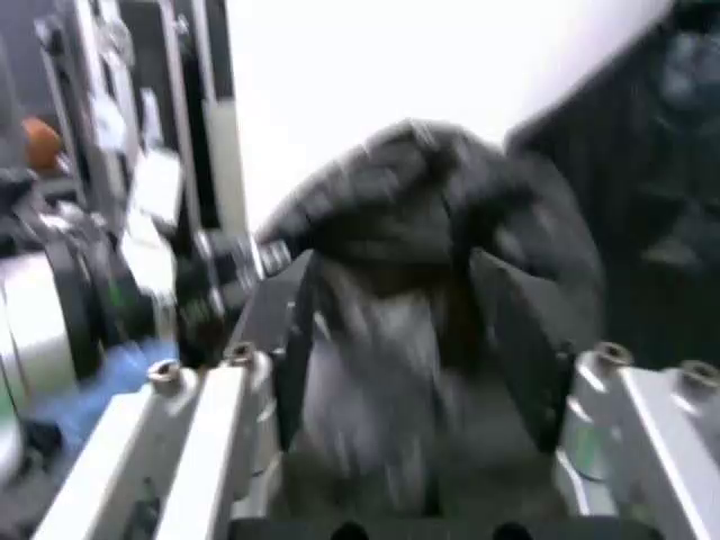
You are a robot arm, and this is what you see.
nearer the camera? the spot at (250, 106) or the spot at (178, 102)
Answer: the spot at (250, 106)
Tell me the distance from the viewpoint to the spot at (402, 63).
Answer: 51.6 cm
Let me know the depth of the spot at (466, 82).
Answer: 46.5 cm
the depth at the spot at (169, 127)?
Answer: 101.2 cm
The spot at (578, 75) is how far from the camera?
Answer: 38.5 cm
